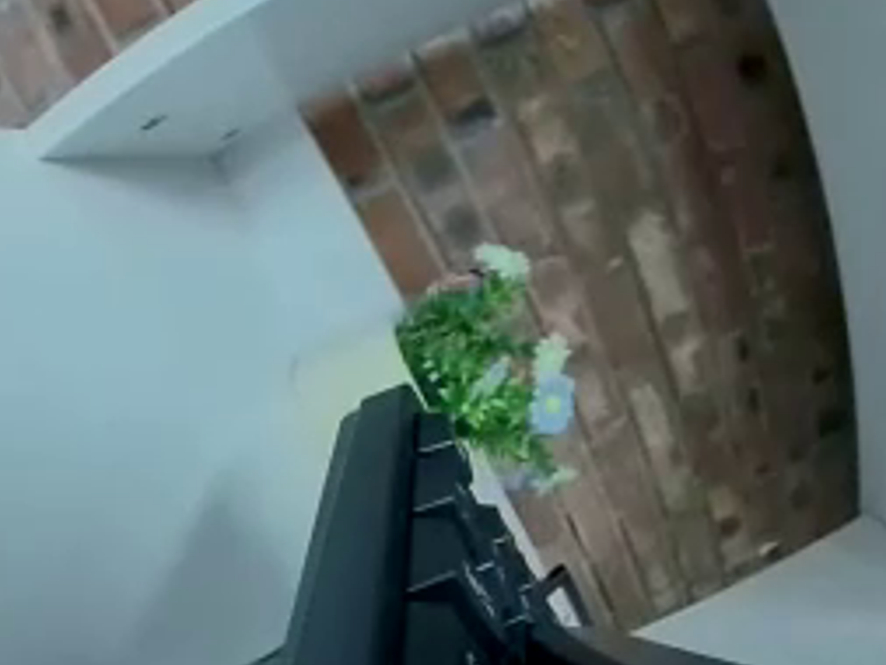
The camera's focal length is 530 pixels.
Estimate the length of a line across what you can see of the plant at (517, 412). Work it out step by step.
True size ≈ 16.1 cm
Edges: (451, 281), (553, 484)
Size in pixels = √((553 − 451)² + (484 − 281)²) = 227 px
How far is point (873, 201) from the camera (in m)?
0.372
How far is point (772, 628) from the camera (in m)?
0.515
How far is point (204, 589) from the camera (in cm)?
18.5
